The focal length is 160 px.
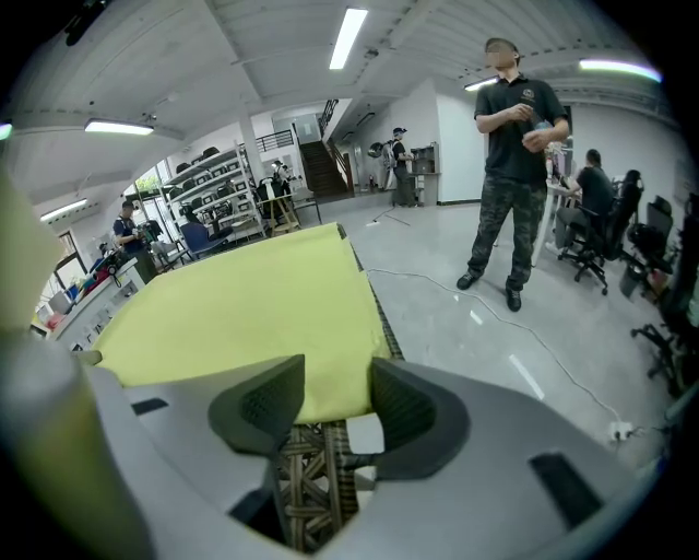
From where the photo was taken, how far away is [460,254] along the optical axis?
1.394 meters

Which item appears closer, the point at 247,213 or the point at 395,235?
the point at 395,235

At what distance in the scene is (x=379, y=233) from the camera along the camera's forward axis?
213.5 centimetres

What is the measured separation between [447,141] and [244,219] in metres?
4.308

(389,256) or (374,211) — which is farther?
(374,211)

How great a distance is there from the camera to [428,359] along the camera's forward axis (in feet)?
2.286

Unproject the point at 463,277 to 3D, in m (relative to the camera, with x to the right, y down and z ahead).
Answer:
(0.894, -0.022, 1.032)

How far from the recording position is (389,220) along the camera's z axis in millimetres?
2577

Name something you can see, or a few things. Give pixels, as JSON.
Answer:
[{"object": "standing person", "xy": [513, 141]}]

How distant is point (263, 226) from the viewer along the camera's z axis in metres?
3.071

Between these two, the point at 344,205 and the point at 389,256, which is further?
the point at 344,205

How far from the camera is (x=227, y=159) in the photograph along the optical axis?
244.8cm

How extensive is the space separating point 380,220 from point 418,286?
1820 mm

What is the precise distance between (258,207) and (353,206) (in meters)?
2.075

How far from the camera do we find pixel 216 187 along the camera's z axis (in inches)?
103.84

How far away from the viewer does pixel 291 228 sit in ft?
7.081

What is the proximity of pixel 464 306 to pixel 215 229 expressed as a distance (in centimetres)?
334.6

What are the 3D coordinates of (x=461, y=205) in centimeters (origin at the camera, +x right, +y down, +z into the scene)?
(270.0, -167.6, 300.3)
